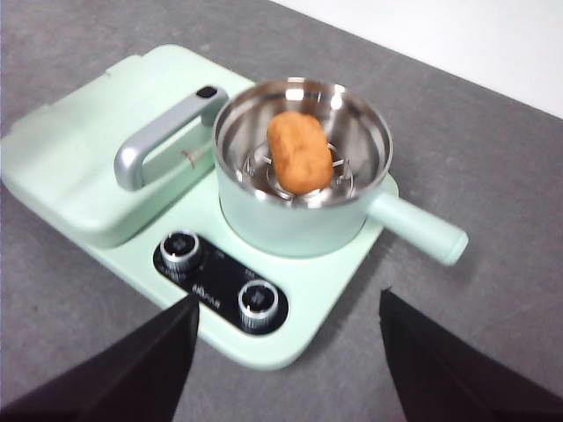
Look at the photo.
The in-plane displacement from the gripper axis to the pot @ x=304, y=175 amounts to 13mm to the right and 22mm down.
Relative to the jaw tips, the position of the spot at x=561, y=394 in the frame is lower.
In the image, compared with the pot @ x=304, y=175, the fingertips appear lower.
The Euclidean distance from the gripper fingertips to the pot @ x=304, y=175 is 220mm.
